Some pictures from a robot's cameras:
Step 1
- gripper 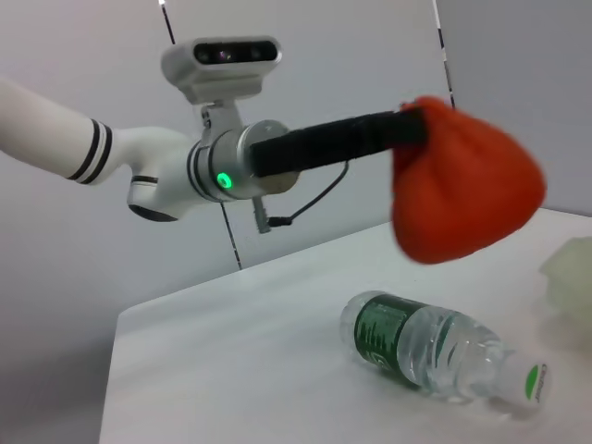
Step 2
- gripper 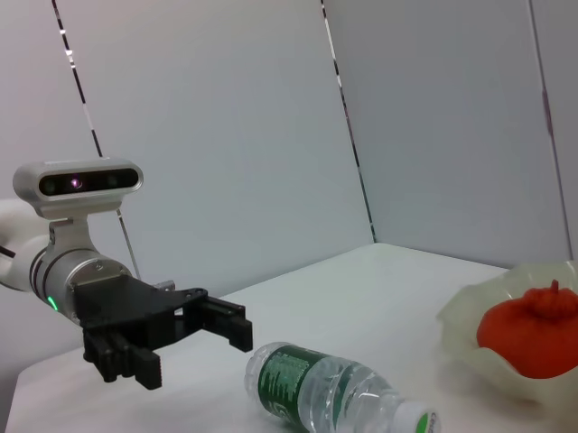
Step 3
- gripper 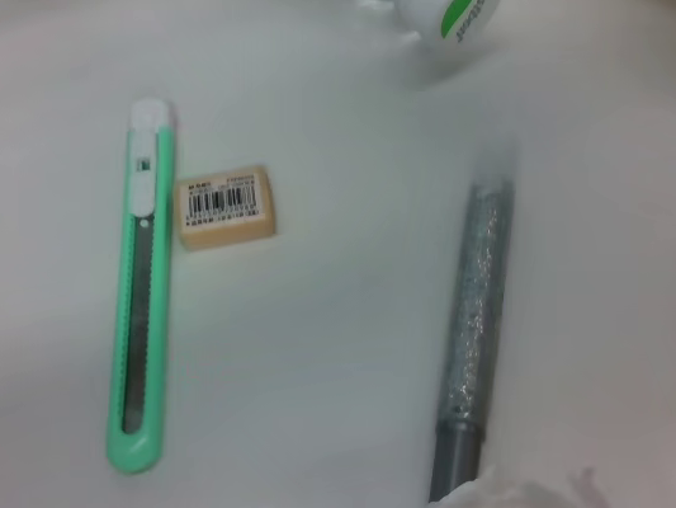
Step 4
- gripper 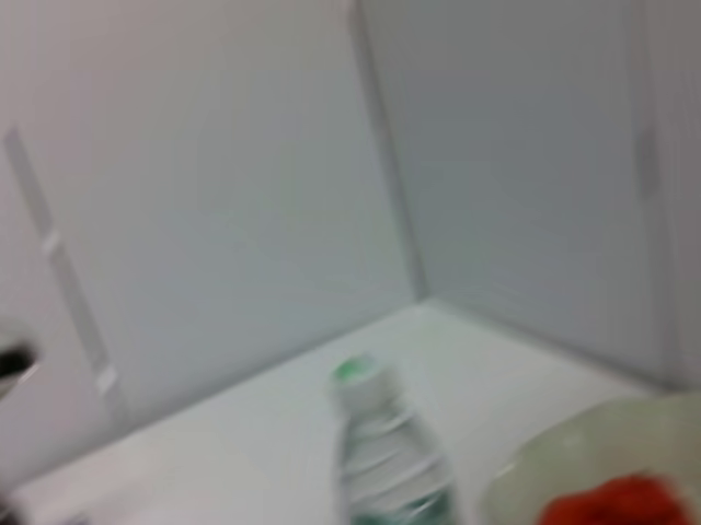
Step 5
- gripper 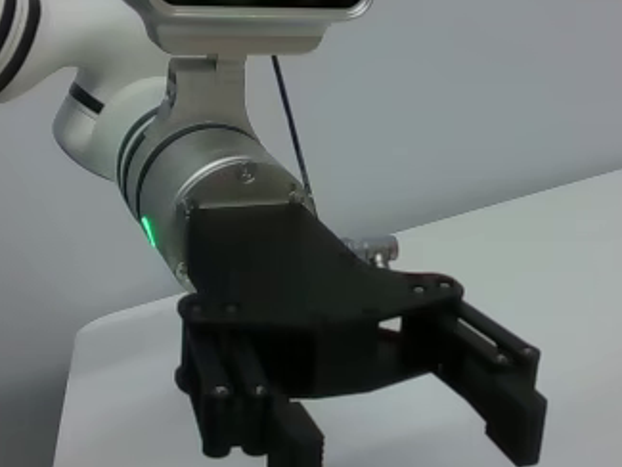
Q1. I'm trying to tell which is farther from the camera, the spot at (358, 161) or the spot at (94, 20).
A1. spot at (358, 161)

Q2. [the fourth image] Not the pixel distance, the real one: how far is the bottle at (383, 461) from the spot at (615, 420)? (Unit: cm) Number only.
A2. 19.1

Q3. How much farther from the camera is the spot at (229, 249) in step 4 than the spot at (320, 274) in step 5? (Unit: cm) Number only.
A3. 41.2

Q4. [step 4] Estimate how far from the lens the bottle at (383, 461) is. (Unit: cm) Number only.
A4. 33.6

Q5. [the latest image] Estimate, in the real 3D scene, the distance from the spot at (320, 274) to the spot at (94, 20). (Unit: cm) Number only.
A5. 20.9

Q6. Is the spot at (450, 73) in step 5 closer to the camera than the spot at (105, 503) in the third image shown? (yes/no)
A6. no

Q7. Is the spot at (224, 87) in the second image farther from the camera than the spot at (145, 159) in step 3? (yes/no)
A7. yes

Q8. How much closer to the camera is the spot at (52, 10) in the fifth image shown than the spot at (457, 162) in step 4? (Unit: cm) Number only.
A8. 18.2

